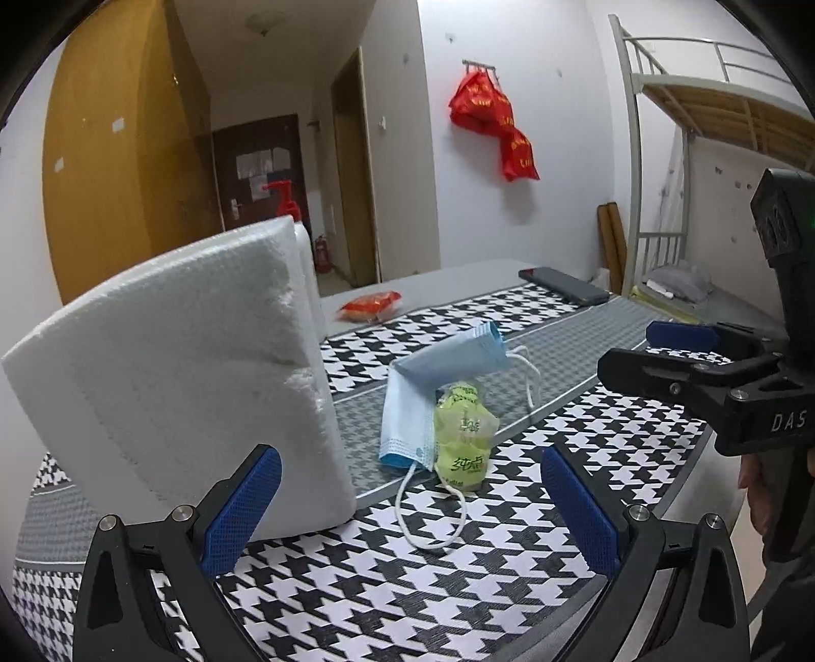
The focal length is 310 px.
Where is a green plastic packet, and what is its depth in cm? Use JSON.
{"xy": [465, 428], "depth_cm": 17.6}
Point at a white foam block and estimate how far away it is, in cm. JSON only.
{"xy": [154, 382], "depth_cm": 9.0}
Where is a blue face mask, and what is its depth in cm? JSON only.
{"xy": [468, 355], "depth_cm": 22.1}
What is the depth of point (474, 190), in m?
1.329
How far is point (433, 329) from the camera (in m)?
0.377
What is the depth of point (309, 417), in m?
0.123
